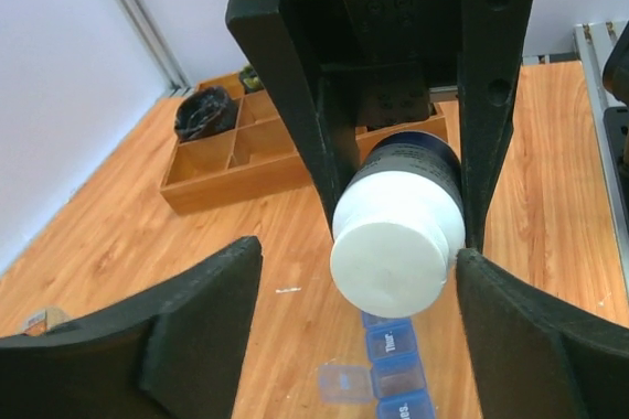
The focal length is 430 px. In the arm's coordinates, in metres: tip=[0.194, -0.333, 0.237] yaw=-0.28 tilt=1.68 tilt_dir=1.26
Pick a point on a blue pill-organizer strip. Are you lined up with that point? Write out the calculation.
Blue pill-organizer strip: pixel (404, 410)
Where the gripper would land if lowered straight down: (351, 252)
Gap right in the image ≈ -0.019 m (measured parallel to the ground, though from here the point appears right of the landing spot)
Gap up in the image ≈ 0.022 m (measured parallel to the ground, though from here the point appears below the landing spot)
Image right, in the arm's axes = (cos(yaw), sin(yaw)) = (cos(-0.28), sin(-0.28)) = (0.961, -0.276)
Image up, in the arm's axes = (-sin(yaw), cos(yaw)) = (0.276, 0.961)
Move = gap right · image right + gap up · image up = -0.019 · (0.961, -0.276) + 0.022 · (0.276, 0.961) = (-0.012, 0.026) m
New position = tip + move = (0.194, -0.333) + (-0.012, 0.026) = (0.182, -0.307) m
Length of the move = √((-0.012)² + 0.026²) = 0.029 m
Lined up (within 0.02 m)? 0.029 ≥ 0.02, so no
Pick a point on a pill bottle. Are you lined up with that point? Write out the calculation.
Pill bottle: pixel (398, 214)
Where the gripper would land if lowered straight down: (351, 252)
Gap right in the image ≈ 0.019 m
Gap up in the image ≈ 0.001 m
Image right, in the arm's axes = (cos(yaw), sin(yaw)) = (cos(-0.28), sin(-0.28)) = (0.961, -0.276)
Image up, in the arm's axes = (-sin(yaw), cos(yaw)) = (0.276, 0.961)
Move = gap right · image right + gap up · image up = 0.019 · (0.961, -0.276) + 0.001 · (0.276, 0.961) = (0.019, -0.004) m
New position = tip + move = (0.194, -0.333) + (0.019, -0.004) = (0.213, -0.337) m
Length of the move = √(0.019² + (-0.004)²) = 0.019 m
Lined up (within 0.02 m)? 0.019 < 0.02, so yes
